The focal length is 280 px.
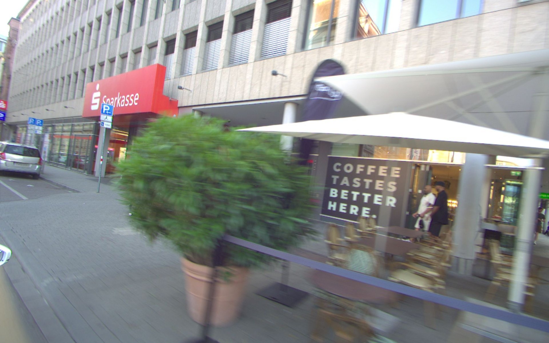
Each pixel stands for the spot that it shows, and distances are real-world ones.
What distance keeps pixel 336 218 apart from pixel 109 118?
388 inches

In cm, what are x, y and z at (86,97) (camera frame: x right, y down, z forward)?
(-1120, -468, 1671)

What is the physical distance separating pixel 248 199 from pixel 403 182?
8.56m

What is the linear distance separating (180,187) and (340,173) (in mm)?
9520

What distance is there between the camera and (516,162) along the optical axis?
37.8 ft

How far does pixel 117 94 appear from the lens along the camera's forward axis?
549 inches

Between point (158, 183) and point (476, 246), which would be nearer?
point (158, 183)

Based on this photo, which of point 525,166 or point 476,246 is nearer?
point 476,246

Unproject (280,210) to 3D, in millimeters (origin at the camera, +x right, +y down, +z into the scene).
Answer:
(49, 322, 3023)

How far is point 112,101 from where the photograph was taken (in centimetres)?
1427

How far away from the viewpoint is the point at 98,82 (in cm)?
1577

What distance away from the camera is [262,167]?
2.47 metres

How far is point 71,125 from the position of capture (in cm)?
2174

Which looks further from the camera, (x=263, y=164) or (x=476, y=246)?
(x=476, y=246)

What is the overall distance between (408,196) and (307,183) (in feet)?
25.6

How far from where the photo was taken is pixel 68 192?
11.4m

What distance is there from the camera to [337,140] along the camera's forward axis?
11.4m

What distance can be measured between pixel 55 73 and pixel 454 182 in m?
35.7

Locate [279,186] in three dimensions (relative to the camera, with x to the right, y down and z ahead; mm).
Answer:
(34, 65, 2473)

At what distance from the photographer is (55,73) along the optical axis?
25889 mm

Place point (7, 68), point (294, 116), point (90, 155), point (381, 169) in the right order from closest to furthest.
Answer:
1. point (294, 116)
2. point (381, 169)
3. point (90, 155)
4. point (7, 68)

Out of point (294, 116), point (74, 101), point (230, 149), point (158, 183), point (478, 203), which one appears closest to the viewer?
point (158, 183)

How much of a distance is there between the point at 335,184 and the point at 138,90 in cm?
952
